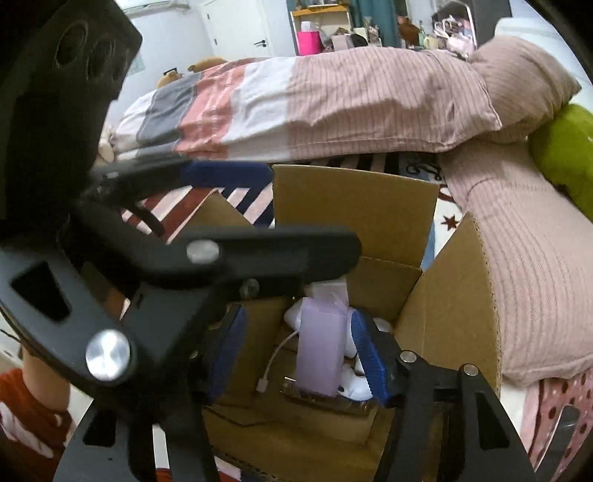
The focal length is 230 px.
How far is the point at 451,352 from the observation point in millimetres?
91

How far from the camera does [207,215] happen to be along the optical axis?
0.553 ft

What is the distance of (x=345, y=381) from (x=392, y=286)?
0.337ft

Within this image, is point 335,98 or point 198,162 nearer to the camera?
point 198,162

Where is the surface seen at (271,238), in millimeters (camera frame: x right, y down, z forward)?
(-6, -4, 58)

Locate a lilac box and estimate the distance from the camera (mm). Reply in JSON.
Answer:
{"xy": [320, 352], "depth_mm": 187}

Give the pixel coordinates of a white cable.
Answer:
(262, 385)

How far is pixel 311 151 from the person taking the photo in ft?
1.449

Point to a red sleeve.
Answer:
(22, 408)

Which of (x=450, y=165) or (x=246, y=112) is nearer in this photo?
(x=450, y=165)

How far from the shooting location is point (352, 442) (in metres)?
0.166

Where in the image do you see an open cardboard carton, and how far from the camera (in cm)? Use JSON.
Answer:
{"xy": [352, 207], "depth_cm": 16.8}

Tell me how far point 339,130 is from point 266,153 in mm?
170

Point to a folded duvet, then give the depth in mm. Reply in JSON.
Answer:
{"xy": [333, 104], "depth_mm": 378}

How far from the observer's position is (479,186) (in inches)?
11.16

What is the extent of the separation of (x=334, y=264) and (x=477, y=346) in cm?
7.9

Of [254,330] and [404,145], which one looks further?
[404,145]

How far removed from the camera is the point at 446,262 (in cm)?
12.9

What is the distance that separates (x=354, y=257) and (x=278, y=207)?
5.08 inches

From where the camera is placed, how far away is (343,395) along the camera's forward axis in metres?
0.192

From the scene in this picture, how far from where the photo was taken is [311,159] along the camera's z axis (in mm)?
512

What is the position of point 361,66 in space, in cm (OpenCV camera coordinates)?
(13.8, -39.8, 35.2)
